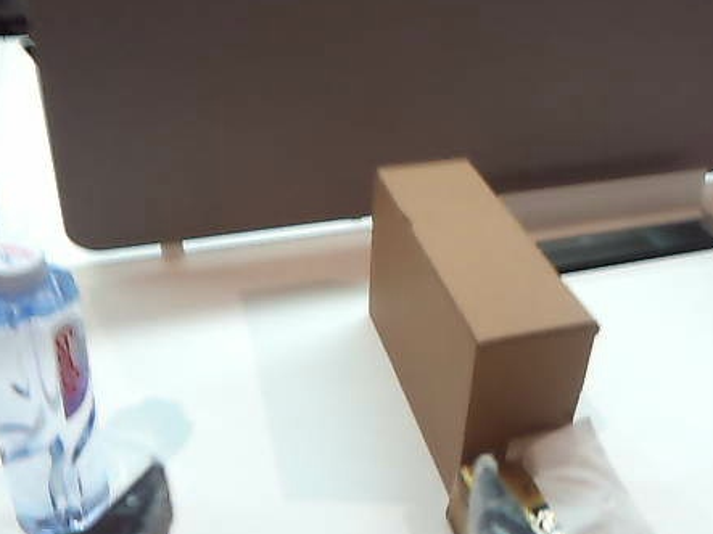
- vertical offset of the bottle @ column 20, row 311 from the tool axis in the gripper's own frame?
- Down: 17.2 centimetres
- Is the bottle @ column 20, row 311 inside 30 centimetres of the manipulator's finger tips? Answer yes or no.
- No
